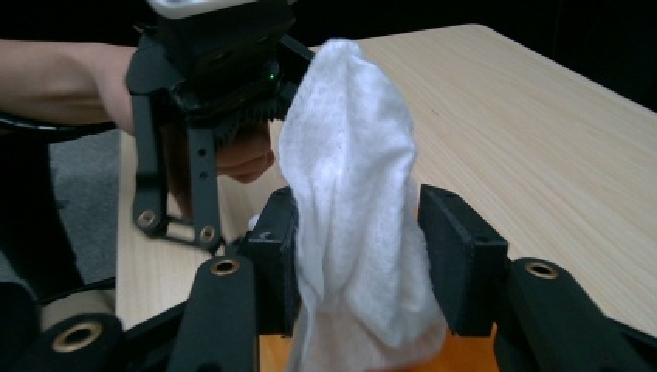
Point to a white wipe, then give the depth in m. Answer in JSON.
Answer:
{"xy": [352, 202], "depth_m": 0.081}

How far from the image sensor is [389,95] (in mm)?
83

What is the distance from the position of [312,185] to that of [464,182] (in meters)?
0.266

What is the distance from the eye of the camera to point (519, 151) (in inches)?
13.85

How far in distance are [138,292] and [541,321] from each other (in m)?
0.249

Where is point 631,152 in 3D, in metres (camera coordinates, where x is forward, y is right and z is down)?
(0.355, 0.322, -0.035)

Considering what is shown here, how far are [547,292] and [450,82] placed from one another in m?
0.442

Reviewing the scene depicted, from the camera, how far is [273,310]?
7.5 cm

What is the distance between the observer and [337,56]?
84mm

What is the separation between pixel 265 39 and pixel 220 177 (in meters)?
0.197

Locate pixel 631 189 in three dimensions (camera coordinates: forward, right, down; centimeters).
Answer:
(31.4, 28.5, 0.4)

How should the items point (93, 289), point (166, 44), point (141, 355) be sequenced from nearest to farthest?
1. point (141, 355)
2. point (166, 44)
3. point (93, 289)

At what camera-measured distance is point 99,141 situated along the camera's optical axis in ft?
4.602

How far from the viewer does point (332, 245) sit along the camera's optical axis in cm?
8.3

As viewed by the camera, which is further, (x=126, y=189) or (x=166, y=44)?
(x=126, y=189)

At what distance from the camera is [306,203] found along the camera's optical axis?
0.281 feet

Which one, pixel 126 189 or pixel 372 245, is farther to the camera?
pixel 126 189

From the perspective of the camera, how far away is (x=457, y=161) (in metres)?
0.338
